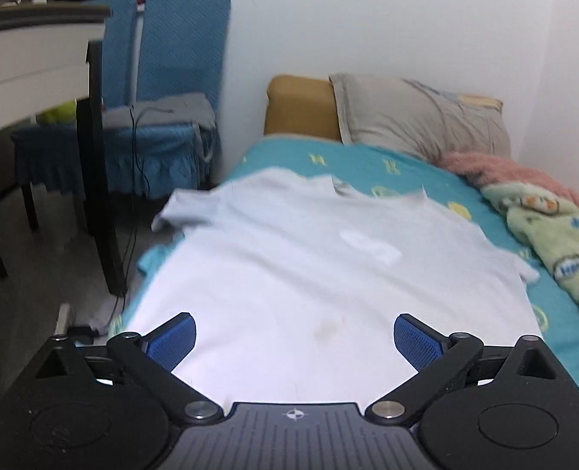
How much larger is the depth of the spot at pixel (279, 58) than that of the spot at pixel (233, 354)? Report lengths in meters. Number only.

0.790

Of the two, the spot at pixel (119, 346) and the spot at pixel (522, 211), which is closest to the camera?

spot at pixel (119, 346)

Checking: how far is the spot at pixel (479, 288) from my camera right now? Report lengths in meters. Number only.

0.387

